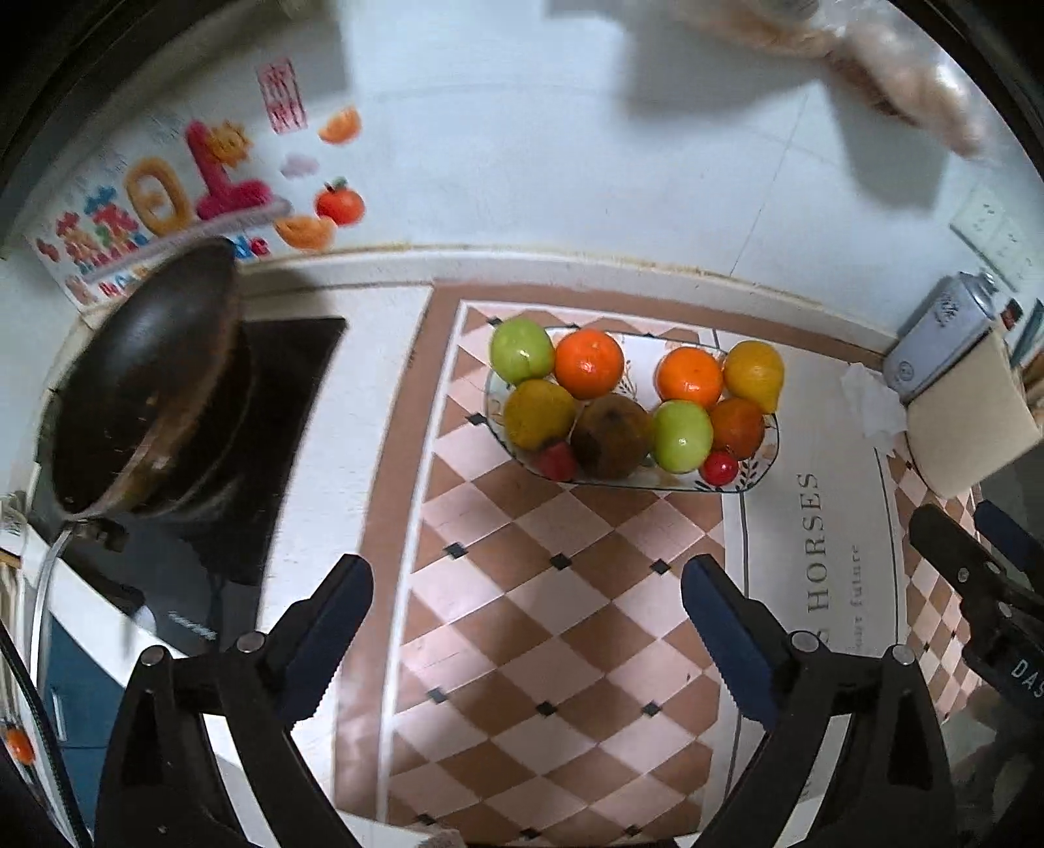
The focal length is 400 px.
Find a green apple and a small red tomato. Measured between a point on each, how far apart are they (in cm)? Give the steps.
Green apple: at (683, 434), depth ≈ 29.3 cm
Small red tomato: at (719, 469), depth ≈ 29.4 cm
Offset in the image plane ≈ 4.4 cm
Depth offset = 29.4 - 29.3 = 0.1 cm
Distance = sqrt(offset in the image plane^2 + depth offset^2) = sqrt(4.4^2 + 0.1^2) = 4.4 cm
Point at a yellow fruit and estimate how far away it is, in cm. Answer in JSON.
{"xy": [752, 369], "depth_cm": 30.4}
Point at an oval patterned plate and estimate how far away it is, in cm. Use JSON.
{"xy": [643, 351], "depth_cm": 37.3}
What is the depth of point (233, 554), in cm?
29.1
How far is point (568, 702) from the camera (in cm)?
25.6
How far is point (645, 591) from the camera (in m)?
0.295
